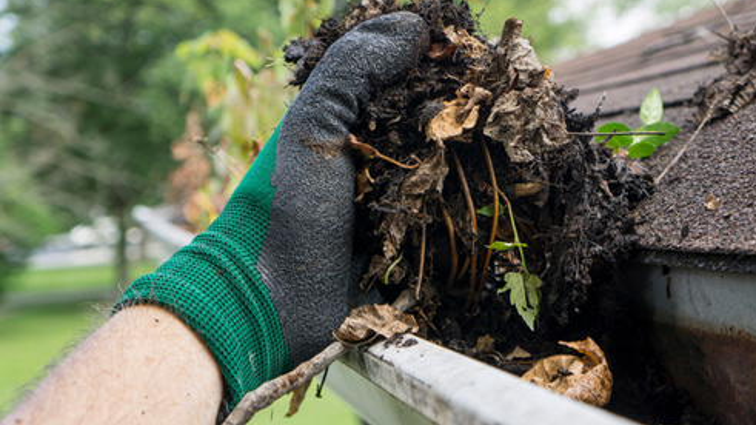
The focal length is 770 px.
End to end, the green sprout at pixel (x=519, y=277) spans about 2.4 in.
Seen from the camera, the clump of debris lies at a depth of 13.9 in.
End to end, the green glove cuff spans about 4.8 in.
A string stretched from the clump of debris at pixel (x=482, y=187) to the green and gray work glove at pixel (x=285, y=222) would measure 3.5 in.
